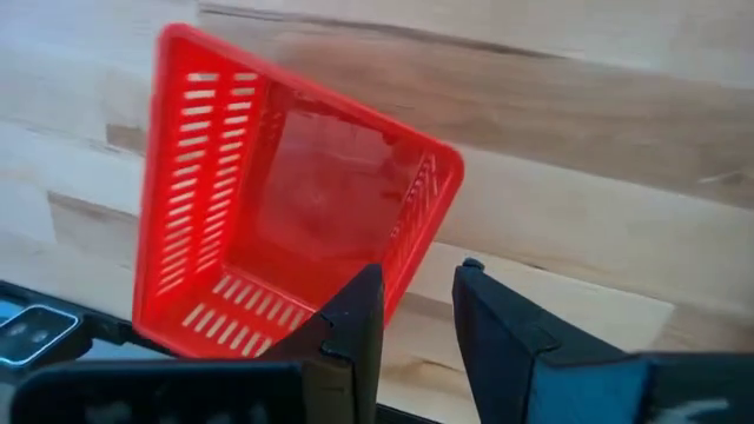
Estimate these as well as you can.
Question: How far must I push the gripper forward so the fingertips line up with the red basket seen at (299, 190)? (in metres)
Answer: 0.097 m

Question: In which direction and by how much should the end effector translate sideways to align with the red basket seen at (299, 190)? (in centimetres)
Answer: 5.5 cm left

